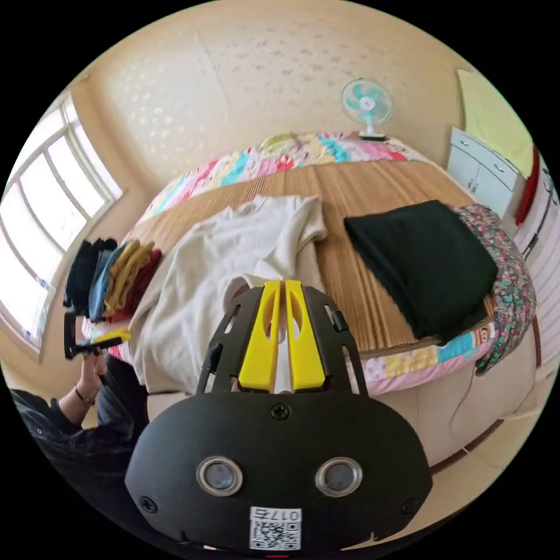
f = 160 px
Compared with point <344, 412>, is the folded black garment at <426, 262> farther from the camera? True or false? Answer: True.
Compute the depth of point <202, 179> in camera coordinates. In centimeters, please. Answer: About 106.6 cm.
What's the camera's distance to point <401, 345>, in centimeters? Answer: About 26.3 cm.
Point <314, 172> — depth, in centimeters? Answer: About 66.8 cm.
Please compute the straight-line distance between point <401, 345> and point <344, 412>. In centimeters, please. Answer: About 32.1 cm.
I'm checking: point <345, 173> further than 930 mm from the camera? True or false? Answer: False.
